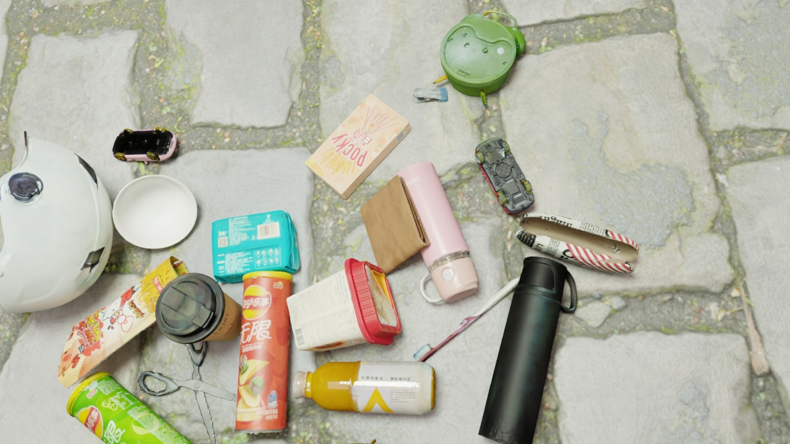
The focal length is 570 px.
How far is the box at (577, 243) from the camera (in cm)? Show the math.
Edges: (519, 226), (637, 256)
True size parallel to the image plane ~ 16.8 cm
Apparent size = sqrt((637 - 519)**2 + (256 - 226)**2) = 122 px
Depth = focal length * true size / apparent size = 570 * 16.8 / 122 = 78.5 cm
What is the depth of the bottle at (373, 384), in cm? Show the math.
Edges: (293, 386), (436, 388)
True size parallel to the image plane ~ 19.2 cm
Apparent size = sqrt((436 - 293)**2 + (388 - 386)**2) = 143 px
Depth = focal length * true size / apparent size = 570 * 19.2 / 143 = 76.5 cm
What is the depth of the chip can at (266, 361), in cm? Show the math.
Edges: (266, 271), (260, 432)
True size parallel to the image plane ~ 22.6 cm
Apparent size = sqrt((266 - 260)**2 + (432 - 271)**2) = 161 px
Depth = focal length * true size / apparent size = 570 * 22.6 / 161 = 80.0 cm
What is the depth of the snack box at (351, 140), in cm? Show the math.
Edges: (392, 109), (324, 182)
True size parallel to the image plane ~ 15.6 cm
Apparent size = sqrt((392 - 324)**2 + (182 - 109)**2) = 100 px
Depth = focal length * true size / apparent size = 570 * 15.6 / 100 = 88.9 cm
